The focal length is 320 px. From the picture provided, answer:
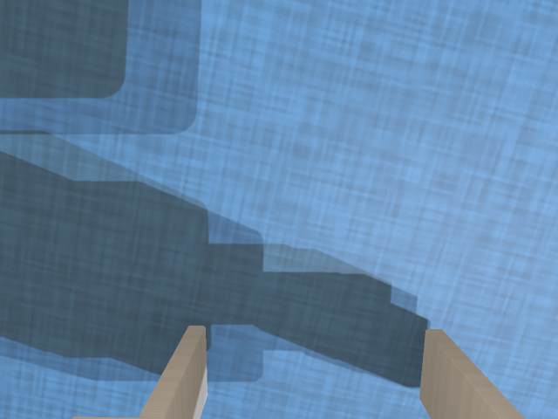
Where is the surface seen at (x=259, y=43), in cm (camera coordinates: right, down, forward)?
(-0.5, -4.2, 8.0)

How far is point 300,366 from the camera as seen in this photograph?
0.312 ft

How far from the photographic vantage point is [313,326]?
0.09 m

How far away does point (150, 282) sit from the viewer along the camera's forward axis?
9.1 centimetres

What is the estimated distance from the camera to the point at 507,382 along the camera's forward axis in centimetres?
9.6

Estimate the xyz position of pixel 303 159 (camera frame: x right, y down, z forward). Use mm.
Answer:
(7, -14, 85)

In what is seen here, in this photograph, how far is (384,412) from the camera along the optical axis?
9.8 centimetres

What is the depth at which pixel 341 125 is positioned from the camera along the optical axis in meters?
0.08

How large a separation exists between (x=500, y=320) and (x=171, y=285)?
0.10m

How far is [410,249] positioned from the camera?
0.09 m

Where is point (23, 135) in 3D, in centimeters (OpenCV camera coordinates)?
(-6.8, -2.0, 8.4)

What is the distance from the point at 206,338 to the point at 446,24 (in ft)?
0.35

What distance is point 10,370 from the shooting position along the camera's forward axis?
0.10 meters

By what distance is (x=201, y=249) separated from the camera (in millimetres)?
89
